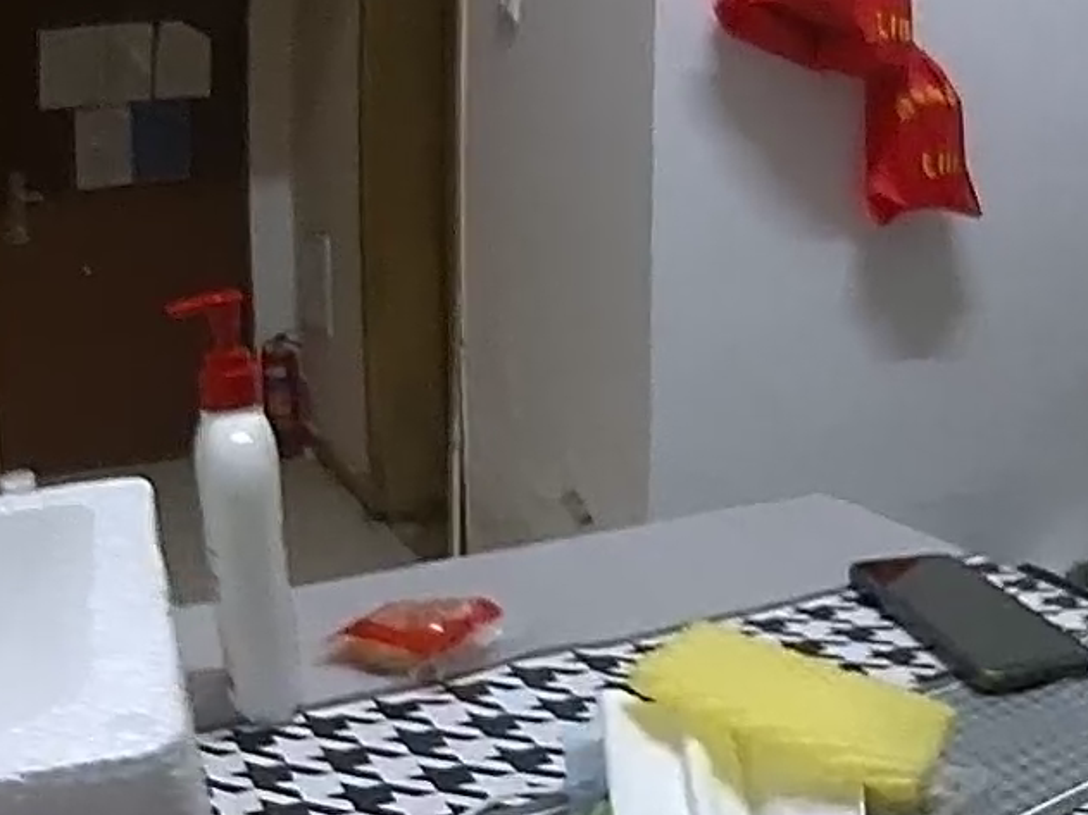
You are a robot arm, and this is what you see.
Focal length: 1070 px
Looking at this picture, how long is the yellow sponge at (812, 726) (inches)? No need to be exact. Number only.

4

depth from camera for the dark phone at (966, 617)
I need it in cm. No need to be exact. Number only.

58

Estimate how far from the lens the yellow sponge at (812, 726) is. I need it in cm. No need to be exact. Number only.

37

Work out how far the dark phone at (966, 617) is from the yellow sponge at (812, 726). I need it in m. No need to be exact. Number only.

0.25

